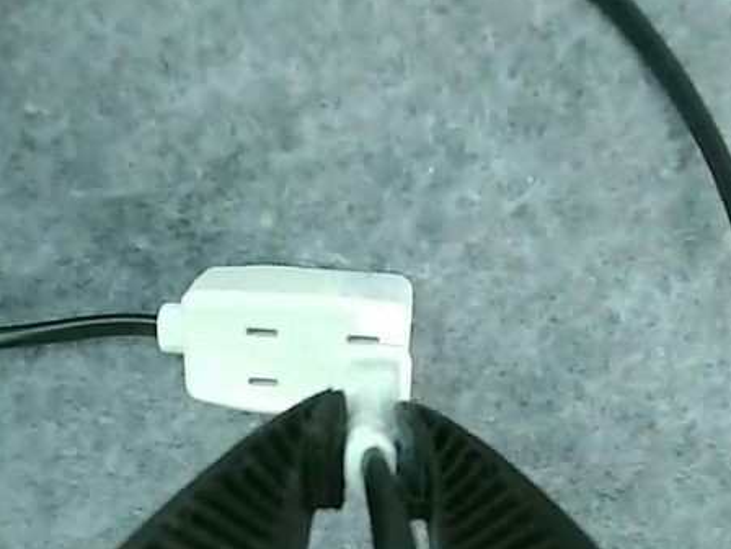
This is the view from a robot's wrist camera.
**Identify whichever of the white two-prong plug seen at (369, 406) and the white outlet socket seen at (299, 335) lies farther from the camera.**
the white outlet socket

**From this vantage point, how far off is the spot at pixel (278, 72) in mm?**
about 151 millimetres

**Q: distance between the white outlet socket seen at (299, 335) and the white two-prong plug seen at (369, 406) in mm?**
about 29 millimetres

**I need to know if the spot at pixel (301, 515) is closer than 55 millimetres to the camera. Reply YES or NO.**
NO

